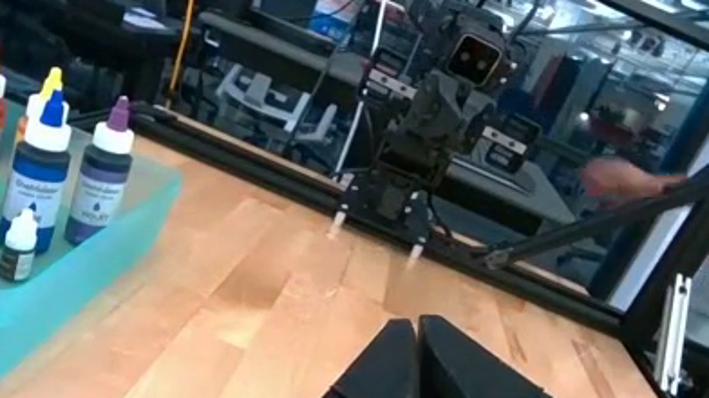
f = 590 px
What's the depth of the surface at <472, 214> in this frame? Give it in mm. 1100
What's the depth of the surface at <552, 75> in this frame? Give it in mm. 3577
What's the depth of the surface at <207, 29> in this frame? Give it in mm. 1110
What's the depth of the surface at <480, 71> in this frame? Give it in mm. 595
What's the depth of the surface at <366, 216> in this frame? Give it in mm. 756
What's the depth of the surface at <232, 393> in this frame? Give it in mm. 364
